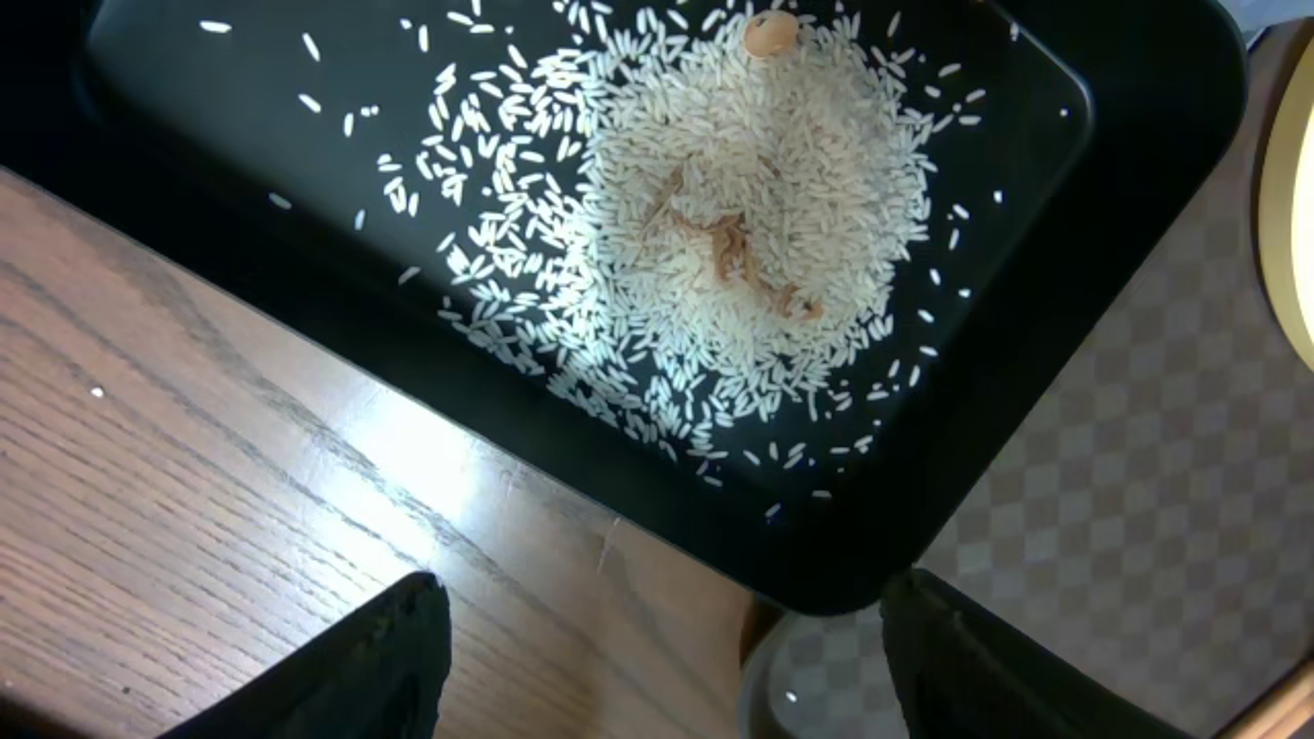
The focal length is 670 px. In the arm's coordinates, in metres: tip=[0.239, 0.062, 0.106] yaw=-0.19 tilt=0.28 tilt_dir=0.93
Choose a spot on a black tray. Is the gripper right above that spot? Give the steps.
Black tray: at (1152, 58)
Where the gripper would land: (614, 402)
Error right in the picture ≈ 0.145 m
Error up in the picture ≈ 0.099 m
Picture right, in the arm's axes = (cos(yaw), sin(yaw)) = (cos(-0.19), sin(-0.19)) = (0.982, -0.189)
Picture up, in the arm's axes = (-sin(yaw), cos(yaw)) = (0.189, 0.982)
Move = error right × picture right + error up × picture up = 0.145 × (0.982, -0.189) + 0.099 × (0.189, 0.982) = (0.161, 0.070) m
Target = tip + move = (0.239, 0.062) + (0.161, 0.070) = (0.400, 0.132) m
Distance to move = √(0.161² + 0.070²) = 0.176 m
Lined up (within 0.02 m)? 0.176 ≥ 0.02, so no
